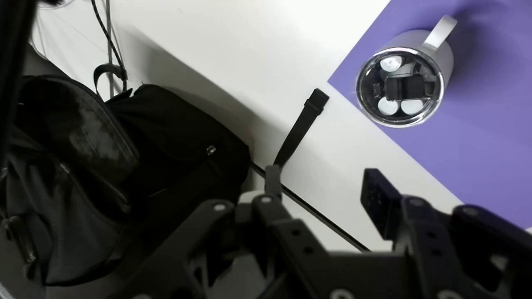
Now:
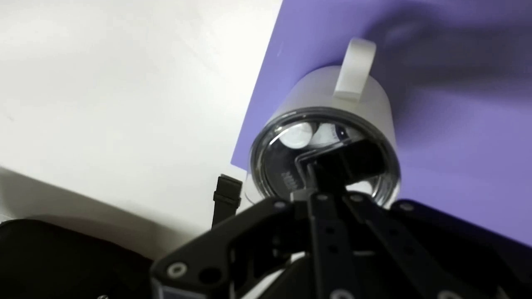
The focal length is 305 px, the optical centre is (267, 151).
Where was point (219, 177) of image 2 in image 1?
[315, 90]
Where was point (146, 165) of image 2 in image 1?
[265, 69]
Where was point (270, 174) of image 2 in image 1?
[367, 82]
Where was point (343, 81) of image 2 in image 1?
[430, 38]
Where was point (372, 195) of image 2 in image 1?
[420, 109]
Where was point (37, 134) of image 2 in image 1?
[194, 27]
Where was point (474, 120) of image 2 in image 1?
[505, 90]
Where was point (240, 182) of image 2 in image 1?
[328, 97]
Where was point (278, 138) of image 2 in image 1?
[380, 62]
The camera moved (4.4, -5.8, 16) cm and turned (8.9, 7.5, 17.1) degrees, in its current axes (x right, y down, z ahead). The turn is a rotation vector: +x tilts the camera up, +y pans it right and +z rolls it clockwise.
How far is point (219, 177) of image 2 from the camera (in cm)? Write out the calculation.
In image 1: (315, 90)
Lens distortion: small
With the camera's turn undone = (315, 90) rotated by (-8.9, -7.5, -17.1) degrees = (262, 133)
Parallax in y = 133 - 177 = -44 px
Pixels from centre = 133 - 151 = -18 px
Depth = (focal length × move down - pixels from centre × move ahead) / parallax = (305 × (-5.8) - (-18) × 16) / (-44) = (-1769 - (-288)) / (-44) = -1481 / (-44) = 33.7 cm
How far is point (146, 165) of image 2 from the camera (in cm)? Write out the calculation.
In image 1: (265, 69)
Lens distortion: small
With the camera's turn undone = (265, 69) rotated by (-8.9, -7.5, -17.1) degrees = (209, 127)
Parallax in x = 209 - 146 = 63 px
Pixels from centre = 209 - 267 = -58 px
Depth = (focal length × move right - pixels from centre × move ahead) / parallax = (305 × 4.4 - (-58) × 16) / 63 = (1342 - (-928)) / 63 = 2270 / 63 = 36.0 cm
